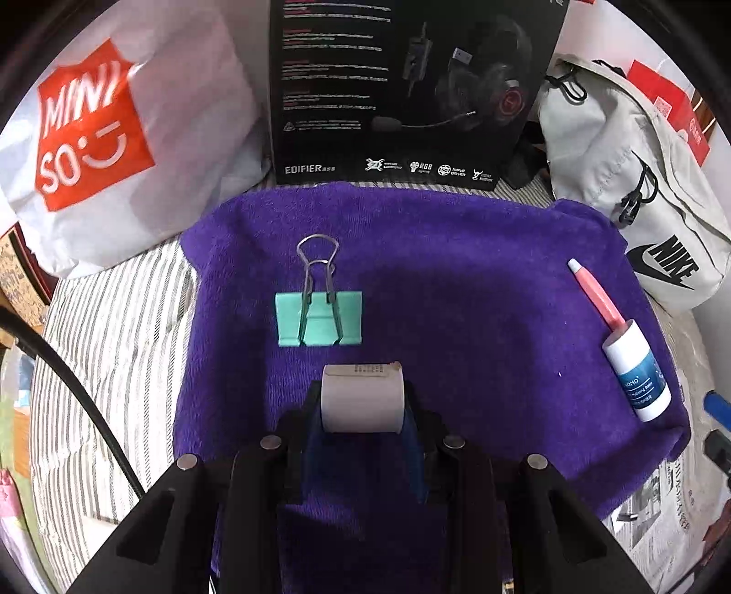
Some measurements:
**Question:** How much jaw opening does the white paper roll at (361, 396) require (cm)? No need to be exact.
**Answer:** Around 3 centimeters

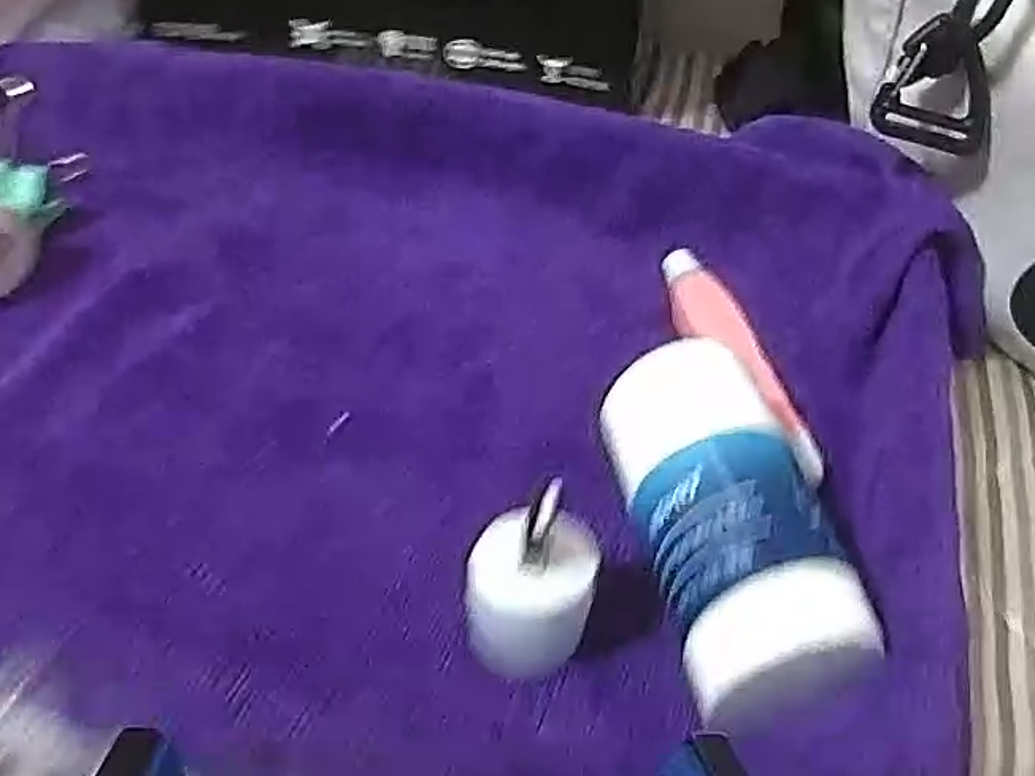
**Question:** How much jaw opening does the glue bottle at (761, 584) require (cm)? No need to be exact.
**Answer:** Around 3 centimeters

